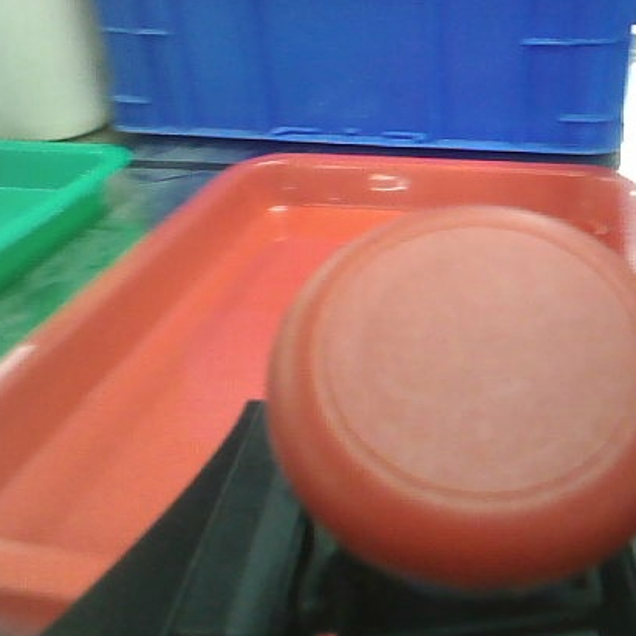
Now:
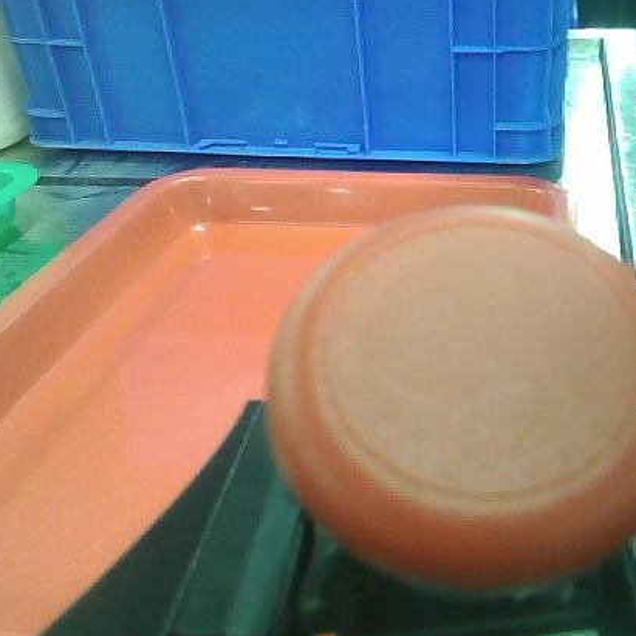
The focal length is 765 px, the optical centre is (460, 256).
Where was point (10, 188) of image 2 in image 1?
[106, 166]
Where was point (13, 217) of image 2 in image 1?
[102, 196]
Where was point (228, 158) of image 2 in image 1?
[301, 145]
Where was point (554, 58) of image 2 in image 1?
[622, 51]
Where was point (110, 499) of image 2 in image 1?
hidden
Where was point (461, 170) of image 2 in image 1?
[526, 160]
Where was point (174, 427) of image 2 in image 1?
hidden
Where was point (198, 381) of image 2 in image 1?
hidden
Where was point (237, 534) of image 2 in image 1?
on the gripper
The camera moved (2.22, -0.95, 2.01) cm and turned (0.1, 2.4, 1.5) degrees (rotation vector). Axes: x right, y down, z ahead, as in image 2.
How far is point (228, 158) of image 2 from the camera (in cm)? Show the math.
Same point in image 1: (301, 145)
Lens distortion: small
Without the rotation = (301, 145) rotated by (-0.1, -2.4, -1.5) degrees = (264, 150)
Disparity in x = 264 - 228 = 36 px
Pixels from centre = 264 - 460 = -196 px
Depth = (focal length * move right - pixels from centre * move ahead) / disparity = (765 * 2.22 - (-196) * 2.01) / 36 = (1698.3 - (-393.96)) / 36 = 2092.26 / 36 = 58.1 cm
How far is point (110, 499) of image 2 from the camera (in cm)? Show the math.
Same point in image 1: hidden, so can't triangulate
Depth by eye ≈ 28.8 cm
